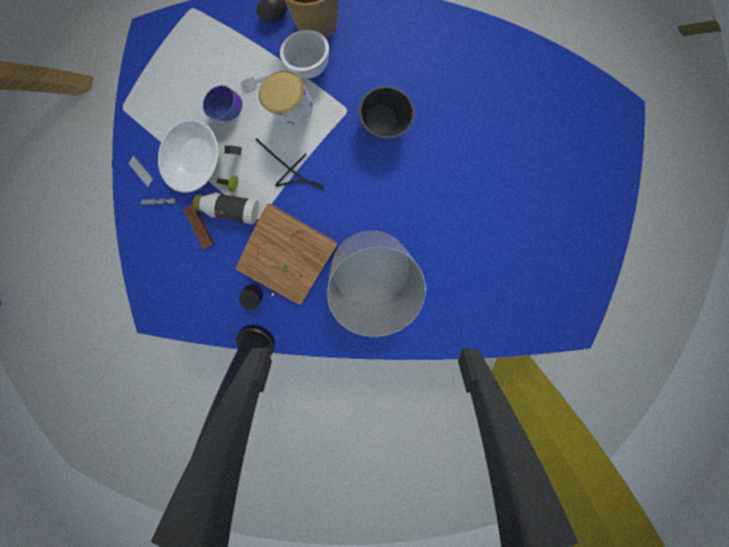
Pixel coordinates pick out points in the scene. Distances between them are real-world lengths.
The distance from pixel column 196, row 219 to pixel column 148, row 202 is 13 centimetres.
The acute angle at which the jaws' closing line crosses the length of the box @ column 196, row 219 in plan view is 68 deg.
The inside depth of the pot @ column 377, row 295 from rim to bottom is 12 centimetres.
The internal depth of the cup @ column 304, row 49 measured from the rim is 6 centimetres.
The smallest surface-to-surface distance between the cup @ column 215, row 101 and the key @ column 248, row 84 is 1 centimetre.
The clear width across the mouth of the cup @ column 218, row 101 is 6 centimetres.
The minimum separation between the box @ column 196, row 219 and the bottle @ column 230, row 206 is 1 centimetre.
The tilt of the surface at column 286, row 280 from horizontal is 0 deg.
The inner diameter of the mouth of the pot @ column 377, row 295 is 15 centimetres.
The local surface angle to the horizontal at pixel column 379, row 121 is 0 deg.
